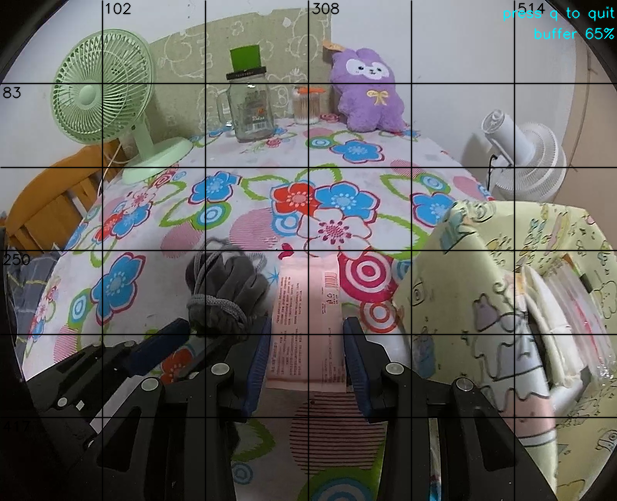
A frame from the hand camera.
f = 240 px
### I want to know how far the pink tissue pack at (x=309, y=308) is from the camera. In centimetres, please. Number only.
13.0

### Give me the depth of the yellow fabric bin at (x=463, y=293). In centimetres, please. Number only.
7.6

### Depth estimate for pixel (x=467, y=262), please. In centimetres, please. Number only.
7.3

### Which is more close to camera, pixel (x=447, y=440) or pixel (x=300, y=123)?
pixel (x=447, y=440)

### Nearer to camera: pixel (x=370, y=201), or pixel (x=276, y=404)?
pixel (x=276, y=404)

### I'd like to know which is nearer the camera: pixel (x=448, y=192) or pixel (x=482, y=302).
pixel (x=482, y=302)

